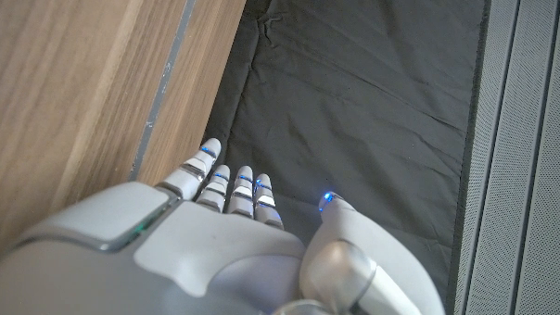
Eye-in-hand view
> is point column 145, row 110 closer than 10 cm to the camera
No.
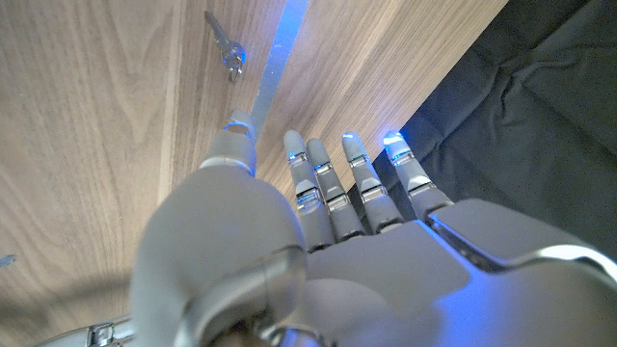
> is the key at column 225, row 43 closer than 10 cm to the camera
No.
